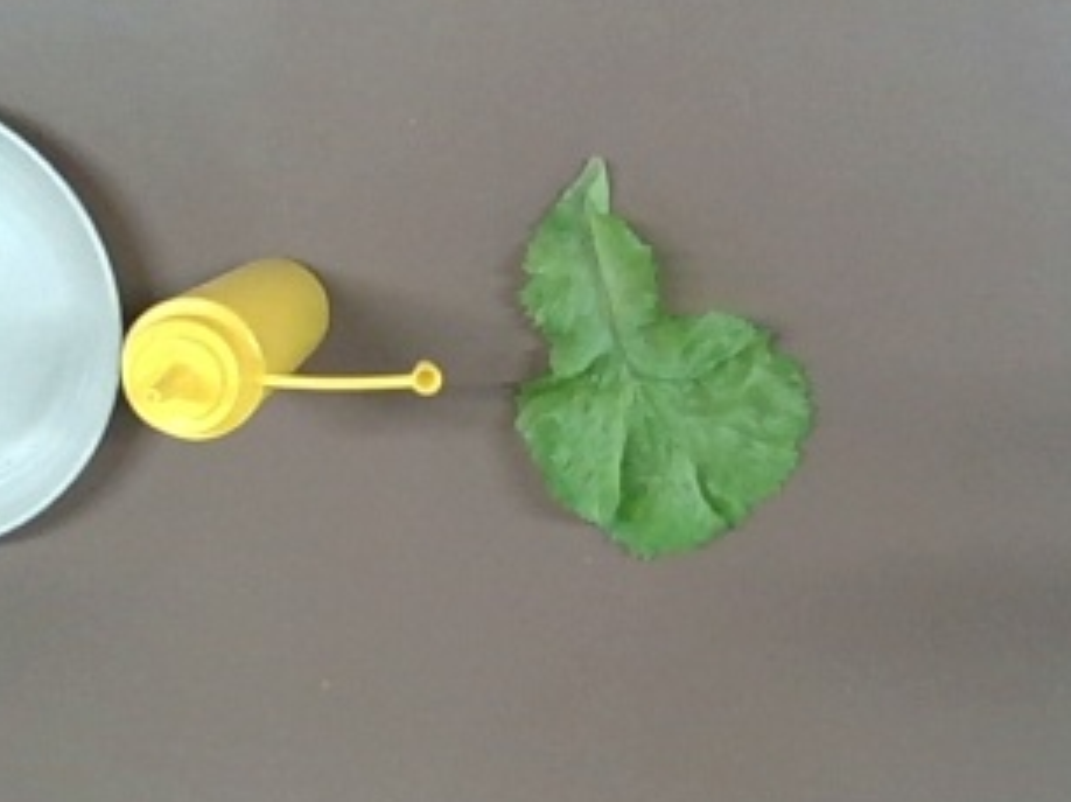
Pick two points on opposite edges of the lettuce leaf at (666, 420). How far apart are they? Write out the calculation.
True span: about 13.9 cm
Endpoints: (527, 278), (750, 505)
Span in the image = sqrt((750 - 527)^2 + (505 - 278)^2) = 318 px
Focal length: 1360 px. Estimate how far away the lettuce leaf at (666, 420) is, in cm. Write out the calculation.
Depth = focal length * true span / span in the image = 1360 * 13.9 / 318 = 59.4 cm
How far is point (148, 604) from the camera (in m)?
0.610
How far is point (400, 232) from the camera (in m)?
0.576
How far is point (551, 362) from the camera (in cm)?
58.7
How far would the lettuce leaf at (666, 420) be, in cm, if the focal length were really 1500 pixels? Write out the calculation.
Depth = focal length * true span / span in the image = 1500 * 13.9 / 318 = 65.6 cm
